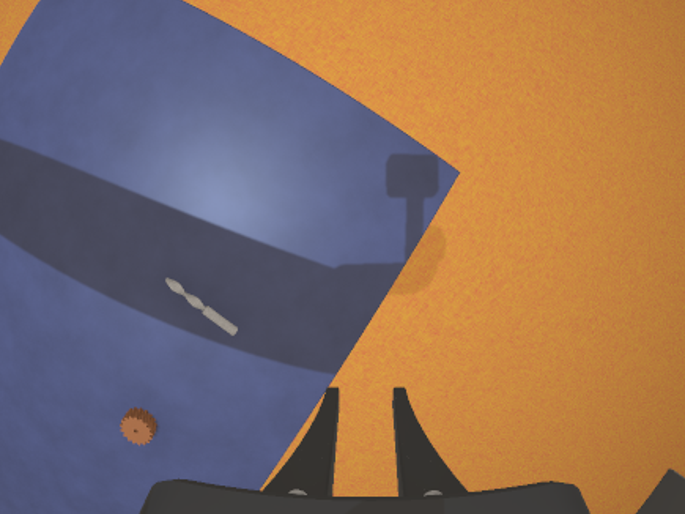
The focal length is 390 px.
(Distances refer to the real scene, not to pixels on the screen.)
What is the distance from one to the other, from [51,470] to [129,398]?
9.42 inches

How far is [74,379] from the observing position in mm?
411

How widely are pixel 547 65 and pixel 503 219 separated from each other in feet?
2.072

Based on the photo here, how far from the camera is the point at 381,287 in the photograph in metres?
0.447

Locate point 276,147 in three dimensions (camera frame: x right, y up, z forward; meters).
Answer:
(-0.072, 0.118, 0.406)

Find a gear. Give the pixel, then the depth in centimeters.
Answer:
(139,426), 40.9 centimeters

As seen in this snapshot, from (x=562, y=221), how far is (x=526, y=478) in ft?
3.979

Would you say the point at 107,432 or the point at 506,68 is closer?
the point at 107,432

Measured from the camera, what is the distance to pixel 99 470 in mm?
435

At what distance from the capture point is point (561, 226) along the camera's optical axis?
1.304 m

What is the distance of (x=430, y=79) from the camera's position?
1151 millimetres

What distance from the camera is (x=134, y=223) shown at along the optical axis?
0.396m

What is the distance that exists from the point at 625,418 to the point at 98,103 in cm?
238.7

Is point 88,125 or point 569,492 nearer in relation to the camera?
point 569,492

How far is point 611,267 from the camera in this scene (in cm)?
137.6

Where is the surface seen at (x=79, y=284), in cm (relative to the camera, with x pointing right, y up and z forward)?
(-31.7, -3.5, 39.6)

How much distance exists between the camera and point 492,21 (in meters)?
1.142

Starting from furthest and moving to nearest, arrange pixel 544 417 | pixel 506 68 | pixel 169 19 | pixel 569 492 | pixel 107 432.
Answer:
pixel 544 417 > pixel 506 68 > pixel 107 432 > pixel 169 19 > pixel 569 492
